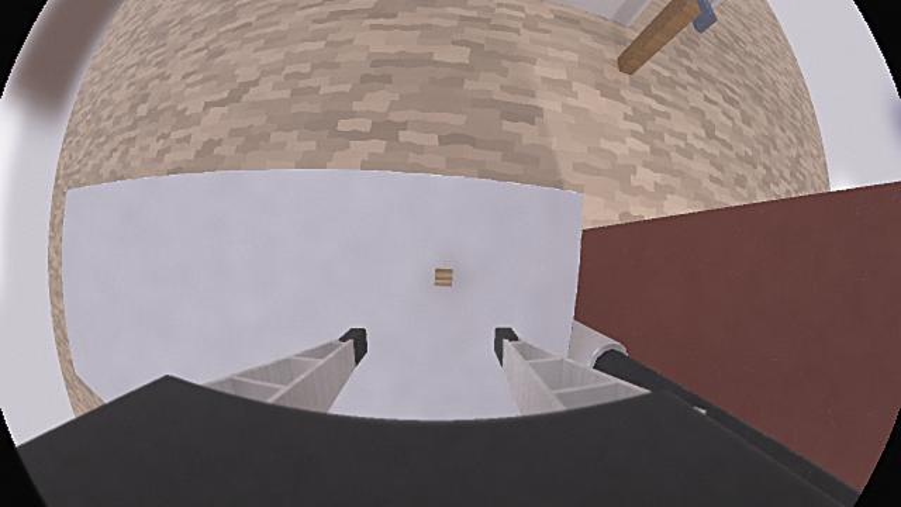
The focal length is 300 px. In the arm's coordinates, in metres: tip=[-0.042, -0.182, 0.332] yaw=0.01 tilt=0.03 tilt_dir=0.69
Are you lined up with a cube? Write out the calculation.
Cube: pixel (444, 276)
Spot straight below the gripper: (436, 284)
Error right in the picture ≈ 0.012 m
Error up in the picture ≈ 0.014 m
Picture right, in the arm's axes = (cos(yaw), sin(yaw)) = (cos(0.01), sin(0.01)) = (1.000, 0.010)
Picture up, in the arm's axes = (-sin(yaw), cos(yaw)) = (-0.010, 1.000)
Move = error right × picture right + error up × picture up = 0.012 × (1.000, 0.010) + 0.014 × (-0.010, 1.000) = (0.012, 0.014) m
Goal = tip + move = (-0.042, -0.182) + (0.012, 0.014) = (-0.030, -0.168) m
Length of the move = √(0.012² + 0.014²) = 0.018 m
Lined up (within 0.02 m)? 0.018 < 0.02, so yes
